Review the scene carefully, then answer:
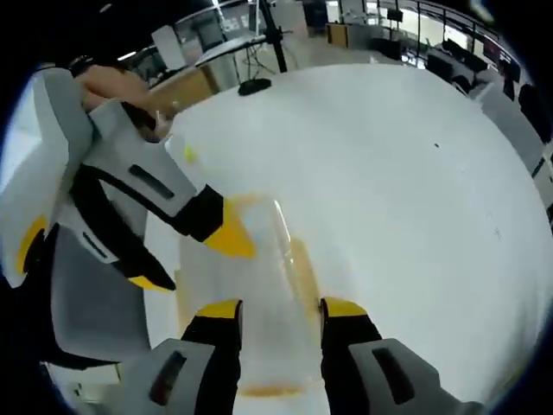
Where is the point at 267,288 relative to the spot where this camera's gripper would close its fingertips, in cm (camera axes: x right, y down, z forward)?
(-2.5, 3.2, 7.1)

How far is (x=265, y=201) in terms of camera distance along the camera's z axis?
254 millimetres

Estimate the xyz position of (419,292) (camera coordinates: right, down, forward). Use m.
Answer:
(0.167, 0.095, 0.155)

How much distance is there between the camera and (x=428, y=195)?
0.678 feet

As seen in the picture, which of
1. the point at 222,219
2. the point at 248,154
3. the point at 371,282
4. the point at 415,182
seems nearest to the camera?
the point at 222,219

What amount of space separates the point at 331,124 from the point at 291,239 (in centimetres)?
23.8

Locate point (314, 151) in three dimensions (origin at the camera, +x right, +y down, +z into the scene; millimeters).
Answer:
(57, -99, 283)

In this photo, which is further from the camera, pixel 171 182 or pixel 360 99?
pixel 360 99

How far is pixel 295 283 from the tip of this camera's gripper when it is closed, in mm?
72

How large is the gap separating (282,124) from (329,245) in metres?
0.255

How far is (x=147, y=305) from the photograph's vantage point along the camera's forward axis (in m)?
0.210

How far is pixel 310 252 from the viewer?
20.9 cm

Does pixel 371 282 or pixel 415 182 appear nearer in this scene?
pixel 371 282

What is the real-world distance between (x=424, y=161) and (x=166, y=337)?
1.646 ft

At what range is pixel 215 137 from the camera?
0.359 m

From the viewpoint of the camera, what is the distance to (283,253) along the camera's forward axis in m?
0.215

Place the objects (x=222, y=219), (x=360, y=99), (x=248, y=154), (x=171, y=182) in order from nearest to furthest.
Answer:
(x=171, y=182)
(x=222, y=219)
(x=248, y=154)
(x=360, y=99)

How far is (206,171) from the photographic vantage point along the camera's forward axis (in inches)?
12.22

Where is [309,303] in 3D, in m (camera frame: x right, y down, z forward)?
(0.033, 0.100, 0.182)

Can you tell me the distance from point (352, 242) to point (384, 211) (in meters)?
0.064

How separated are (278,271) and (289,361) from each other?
0.110 metres

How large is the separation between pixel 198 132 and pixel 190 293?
368mm

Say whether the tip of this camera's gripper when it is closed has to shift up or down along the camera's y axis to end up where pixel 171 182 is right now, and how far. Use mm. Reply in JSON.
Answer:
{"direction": "up", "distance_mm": 68}

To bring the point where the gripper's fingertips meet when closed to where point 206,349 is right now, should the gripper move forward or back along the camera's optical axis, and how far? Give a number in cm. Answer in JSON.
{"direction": "back", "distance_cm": 7.8}

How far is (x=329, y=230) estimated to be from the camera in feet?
0.711

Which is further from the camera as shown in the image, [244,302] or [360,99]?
[360,99]

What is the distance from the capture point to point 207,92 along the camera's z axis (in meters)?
1.386
